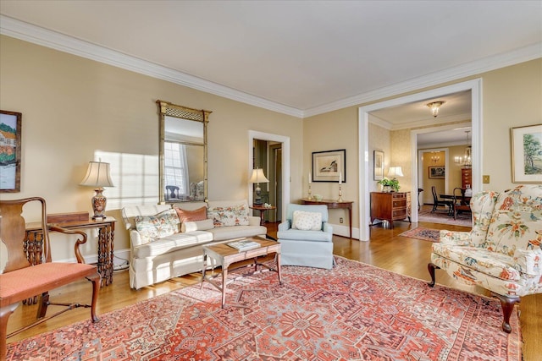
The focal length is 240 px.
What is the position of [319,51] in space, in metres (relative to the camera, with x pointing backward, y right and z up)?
(-3.15, 0.64, 1.69)

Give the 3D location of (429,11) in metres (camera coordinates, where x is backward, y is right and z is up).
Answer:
(-2.40, 1.59, 1.69)

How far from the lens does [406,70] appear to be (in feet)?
12.1

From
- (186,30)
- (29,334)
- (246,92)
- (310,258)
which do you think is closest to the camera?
(29,334)

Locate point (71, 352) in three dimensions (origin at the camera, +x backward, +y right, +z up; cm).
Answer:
(-164, -137, -118)

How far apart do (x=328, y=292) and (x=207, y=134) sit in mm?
3096

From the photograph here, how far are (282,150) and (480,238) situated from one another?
151 inches

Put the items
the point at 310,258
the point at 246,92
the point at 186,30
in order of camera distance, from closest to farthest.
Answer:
the point at 186,30 → the point at 310,258 → the point at 246,92

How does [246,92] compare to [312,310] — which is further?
[246,92]

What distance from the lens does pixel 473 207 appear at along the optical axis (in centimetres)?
292

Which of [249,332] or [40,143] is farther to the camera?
[40,143]

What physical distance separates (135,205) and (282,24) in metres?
2.96

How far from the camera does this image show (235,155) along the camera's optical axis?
15.0ft

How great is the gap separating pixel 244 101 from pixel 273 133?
0.94 metres

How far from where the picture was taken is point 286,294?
2479 millimetres

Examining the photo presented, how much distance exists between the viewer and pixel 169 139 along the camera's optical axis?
3.72m

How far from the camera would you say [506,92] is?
3172 mm

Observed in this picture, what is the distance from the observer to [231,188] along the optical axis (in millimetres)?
4508

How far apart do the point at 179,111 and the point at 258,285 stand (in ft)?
9.45

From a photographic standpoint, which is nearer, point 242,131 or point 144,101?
point 144,101

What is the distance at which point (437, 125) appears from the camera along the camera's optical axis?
6.24 metres

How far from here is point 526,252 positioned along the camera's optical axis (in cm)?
199

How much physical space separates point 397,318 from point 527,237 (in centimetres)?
162
